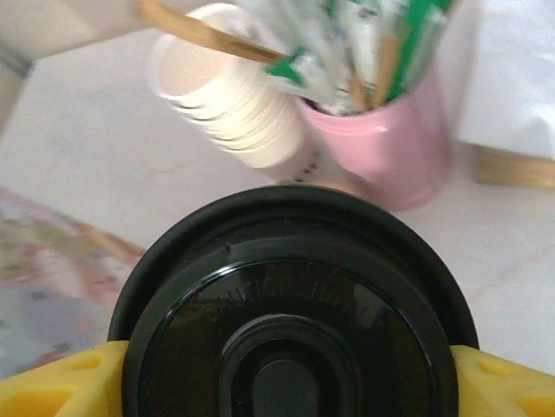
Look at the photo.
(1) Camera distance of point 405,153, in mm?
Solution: Approximately 313 mm
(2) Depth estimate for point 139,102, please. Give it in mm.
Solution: Approximately 649 mm
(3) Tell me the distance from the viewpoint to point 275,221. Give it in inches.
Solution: Approximately 4 in
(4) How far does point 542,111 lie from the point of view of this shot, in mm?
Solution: Approximately 331 mm
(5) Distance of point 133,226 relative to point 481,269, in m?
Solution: Approximately 0.41 m
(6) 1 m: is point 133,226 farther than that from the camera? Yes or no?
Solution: No
